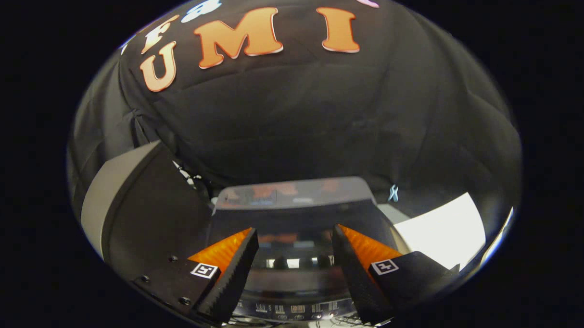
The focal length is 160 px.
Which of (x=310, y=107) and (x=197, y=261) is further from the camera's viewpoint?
(x=310, y=107)

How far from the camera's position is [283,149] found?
82.3cm

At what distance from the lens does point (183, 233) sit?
0.818 ft

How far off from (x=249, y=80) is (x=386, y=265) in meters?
0.752

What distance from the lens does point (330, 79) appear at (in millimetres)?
569

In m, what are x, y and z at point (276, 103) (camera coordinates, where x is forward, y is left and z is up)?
(0.654, 0.070, 0.319)

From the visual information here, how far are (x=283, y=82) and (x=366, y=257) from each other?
70.5 cm

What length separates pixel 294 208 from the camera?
0.356 m

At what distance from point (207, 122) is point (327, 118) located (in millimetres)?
623

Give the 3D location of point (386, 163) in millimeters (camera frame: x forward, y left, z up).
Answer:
(847, -595, 5)

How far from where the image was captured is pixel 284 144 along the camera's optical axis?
80.2 cm

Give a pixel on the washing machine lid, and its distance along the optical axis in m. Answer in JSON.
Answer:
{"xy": [295, 220], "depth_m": 0.329}

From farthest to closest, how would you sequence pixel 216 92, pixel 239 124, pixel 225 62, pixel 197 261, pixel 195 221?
pixel 239 124, pixel 216 92, pixel 225 62, pixel 195 221, pixel 197 261

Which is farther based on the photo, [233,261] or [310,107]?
[310,107]

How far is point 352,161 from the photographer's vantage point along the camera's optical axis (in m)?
0.860

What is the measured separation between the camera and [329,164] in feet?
2.894

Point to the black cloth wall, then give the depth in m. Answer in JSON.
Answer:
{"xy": [319, 110], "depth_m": 0.673}

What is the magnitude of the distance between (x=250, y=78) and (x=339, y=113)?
0.453 m

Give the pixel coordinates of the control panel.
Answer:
(295, 308)

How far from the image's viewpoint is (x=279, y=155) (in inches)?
33.52
